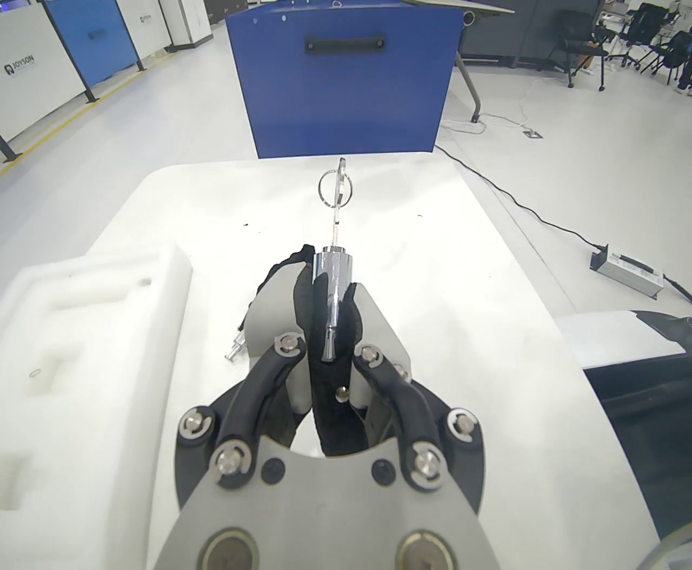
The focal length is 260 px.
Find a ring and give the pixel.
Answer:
(335, 189)

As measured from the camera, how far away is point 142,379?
0.21m

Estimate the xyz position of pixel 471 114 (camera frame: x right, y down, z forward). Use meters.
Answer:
(1.234, -1.542, 2.189)

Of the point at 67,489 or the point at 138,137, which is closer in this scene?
the point at 67,489

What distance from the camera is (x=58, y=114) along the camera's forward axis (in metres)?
2.58

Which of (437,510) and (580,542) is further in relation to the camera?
(580,542)

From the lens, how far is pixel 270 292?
110mm

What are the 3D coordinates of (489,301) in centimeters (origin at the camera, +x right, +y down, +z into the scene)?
(17.9, 1.3, 28.7)

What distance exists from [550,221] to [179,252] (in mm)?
1714

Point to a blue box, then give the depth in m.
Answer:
[346,81], 0.460 m

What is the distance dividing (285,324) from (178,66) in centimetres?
542.8

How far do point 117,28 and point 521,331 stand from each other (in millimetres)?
5569

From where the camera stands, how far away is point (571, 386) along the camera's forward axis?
8.82 inches

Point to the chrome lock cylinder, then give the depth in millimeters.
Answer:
(333,275), 125 millimeters

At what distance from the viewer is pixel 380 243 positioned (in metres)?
0.35

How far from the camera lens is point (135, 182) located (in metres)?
1.67

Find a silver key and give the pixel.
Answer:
(336, 213)

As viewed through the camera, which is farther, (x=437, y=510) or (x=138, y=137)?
(x=138, y=137)

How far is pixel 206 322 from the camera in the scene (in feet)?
0.93

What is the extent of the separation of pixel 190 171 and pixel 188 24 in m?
6.06

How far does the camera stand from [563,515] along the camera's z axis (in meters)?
0.17
